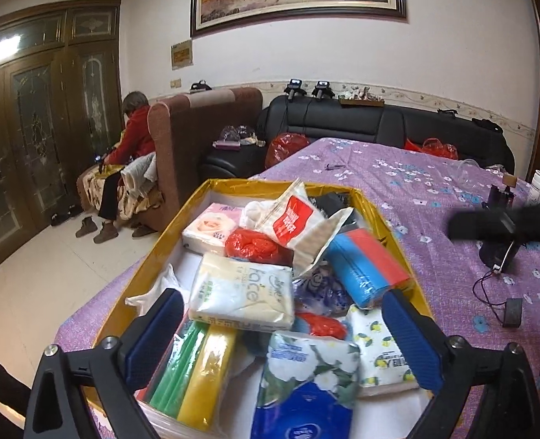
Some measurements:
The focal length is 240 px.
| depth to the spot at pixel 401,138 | 128.9 centimetres |
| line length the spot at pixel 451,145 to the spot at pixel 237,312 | 156.1 centimetres |
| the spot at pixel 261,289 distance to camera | 14.7 centimetres |
